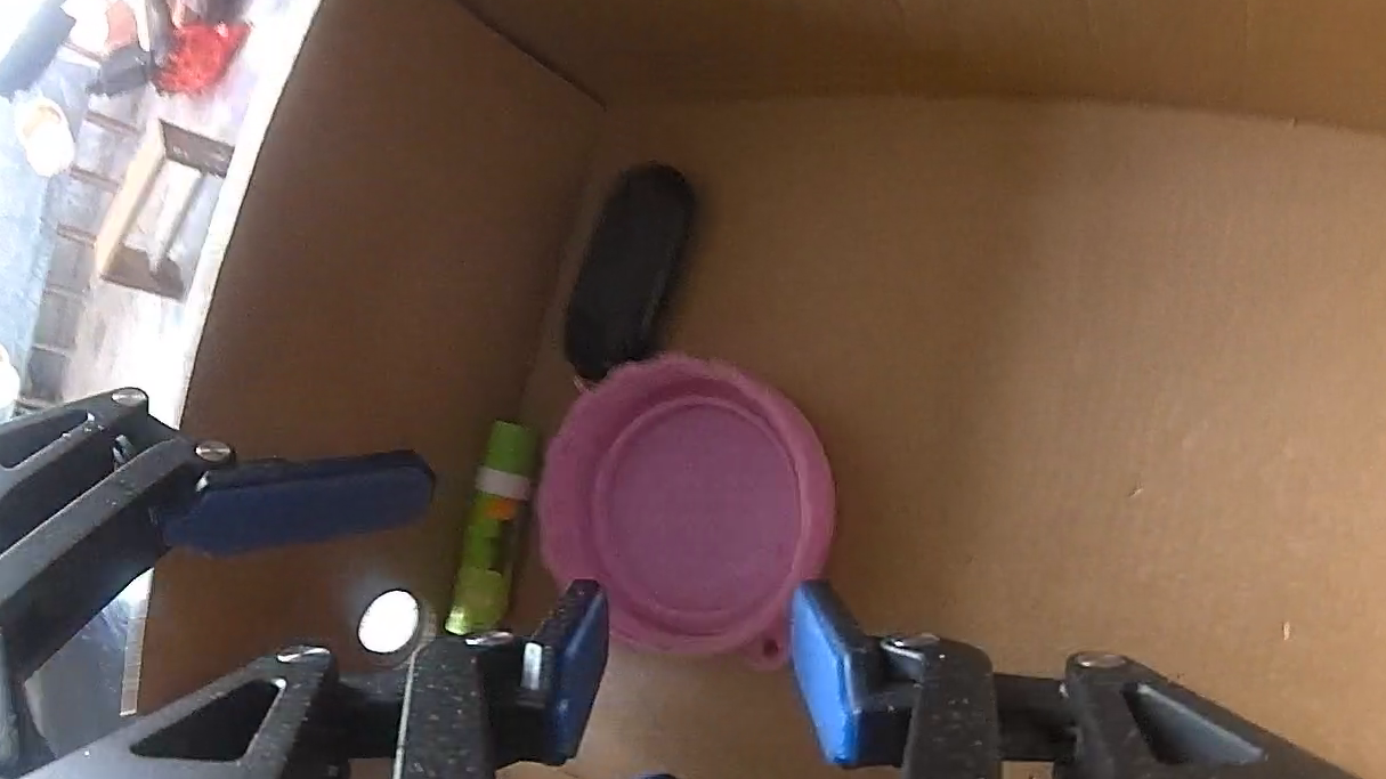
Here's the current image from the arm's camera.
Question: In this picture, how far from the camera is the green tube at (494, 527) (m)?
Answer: 0.260 m

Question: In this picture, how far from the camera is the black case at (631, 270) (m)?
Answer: 0.257 m

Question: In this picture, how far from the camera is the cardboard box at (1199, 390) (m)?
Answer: 0.179 m

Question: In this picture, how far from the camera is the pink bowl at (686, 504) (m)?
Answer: 0.233 m

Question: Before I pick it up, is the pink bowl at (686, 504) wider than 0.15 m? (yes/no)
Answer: No

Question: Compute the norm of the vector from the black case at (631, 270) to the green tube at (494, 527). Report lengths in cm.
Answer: 9.0 cm

